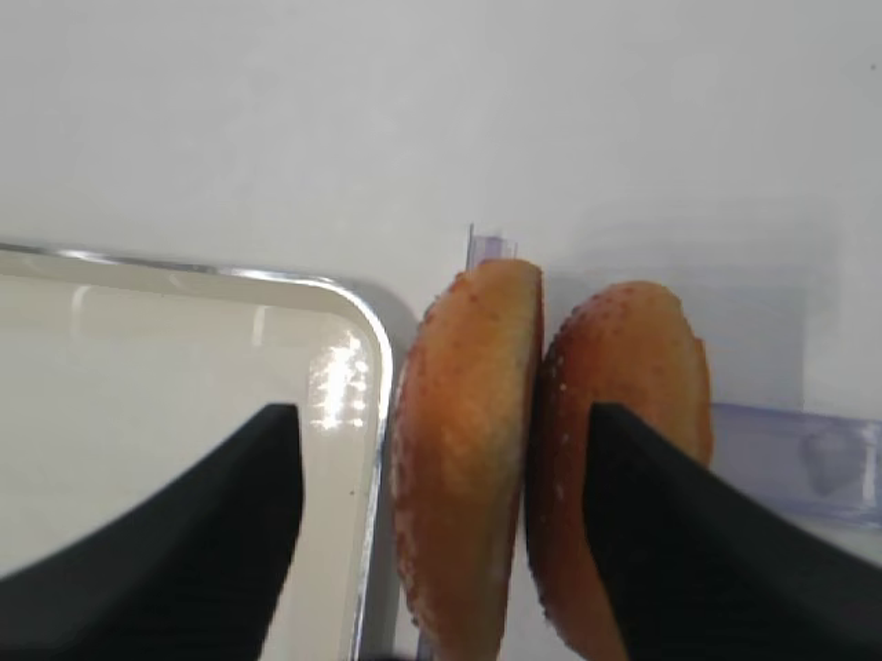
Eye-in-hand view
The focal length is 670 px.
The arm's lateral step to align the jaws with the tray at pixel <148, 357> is 106 millimeters left.
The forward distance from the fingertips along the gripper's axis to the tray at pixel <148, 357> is 116 millimeters.
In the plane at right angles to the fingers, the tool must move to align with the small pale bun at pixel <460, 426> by 3 millimeters right and 4 millimeters up.
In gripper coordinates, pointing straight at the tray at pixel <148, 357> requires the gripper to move down.
